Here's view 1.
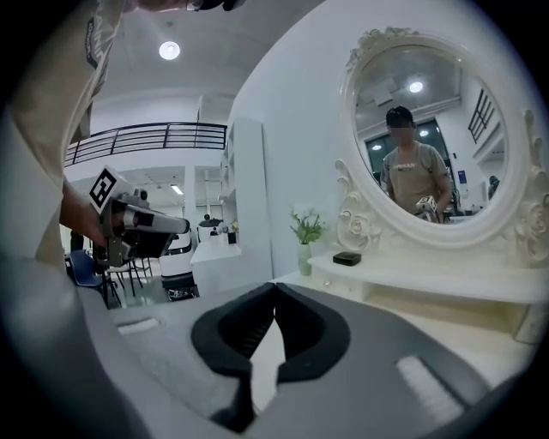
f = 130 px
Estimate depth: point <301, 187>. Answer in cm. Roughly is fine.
69
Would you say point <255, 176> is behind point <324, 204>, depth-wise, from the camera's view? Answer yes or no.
yes
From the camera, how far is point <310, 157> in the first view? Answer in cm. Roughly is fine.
61
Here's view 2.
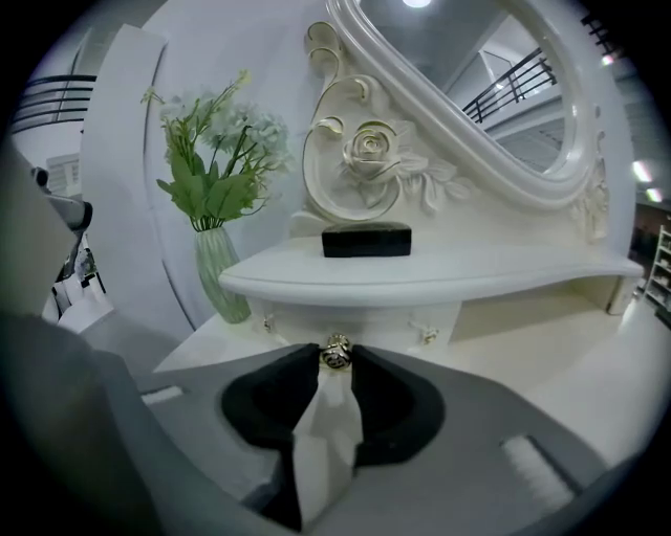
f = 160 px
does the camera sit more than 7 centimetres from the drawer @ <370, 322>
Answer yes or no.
yes
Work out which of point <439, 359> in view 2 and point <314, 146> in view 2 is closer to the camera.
point <439, 359> in view 2
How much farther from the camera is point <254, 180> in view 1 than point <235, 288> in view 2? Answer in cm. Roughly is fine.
92
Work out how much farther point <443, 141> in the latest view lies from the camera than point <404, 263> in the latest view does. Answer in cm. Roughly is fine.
3
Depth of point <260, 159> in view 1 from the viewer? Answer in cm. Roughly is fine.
106
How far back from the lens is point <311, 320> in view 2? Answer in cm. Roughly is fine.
11
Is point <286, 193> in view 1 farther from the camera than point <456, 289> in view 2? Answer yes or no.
yes
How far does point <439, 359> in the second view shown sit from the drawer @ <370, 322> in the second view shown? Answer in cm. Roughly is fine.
9
